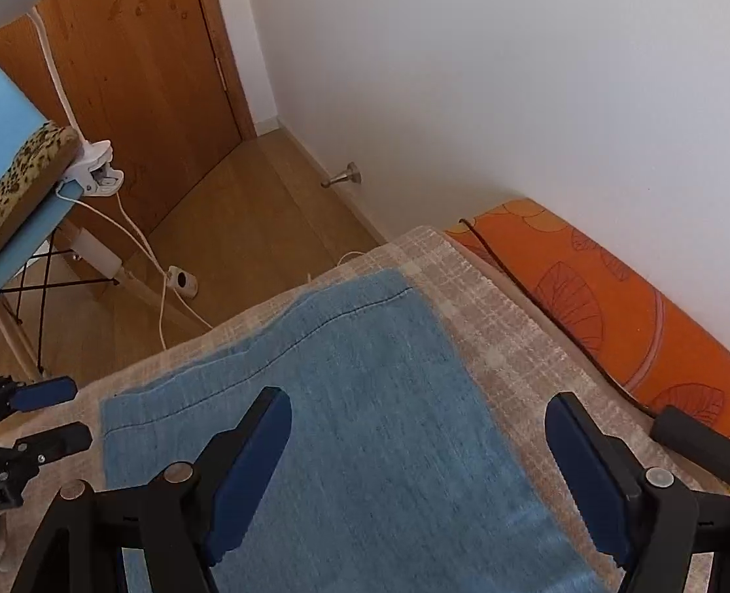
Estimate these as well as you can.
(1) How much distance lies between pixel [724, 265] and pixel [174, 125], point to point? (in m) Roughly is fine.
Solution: They're about 1.30 m apart.
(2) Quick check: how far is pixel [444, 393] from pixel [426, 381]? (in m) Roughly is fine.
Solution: Just about 0.01 m.
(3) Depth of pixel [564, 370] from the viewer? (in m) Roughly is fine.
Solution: 0.21 m, roughly.
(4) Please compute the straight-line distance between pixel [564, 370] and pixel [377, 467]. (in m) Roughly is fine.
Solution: They're about 0.12 m apart.
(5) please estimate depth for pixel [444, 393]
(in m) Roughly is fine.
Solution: Its depth is about 0.19 m.
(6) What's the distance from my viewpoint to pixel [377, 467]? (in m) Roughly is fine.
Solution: 0.18 m or so.
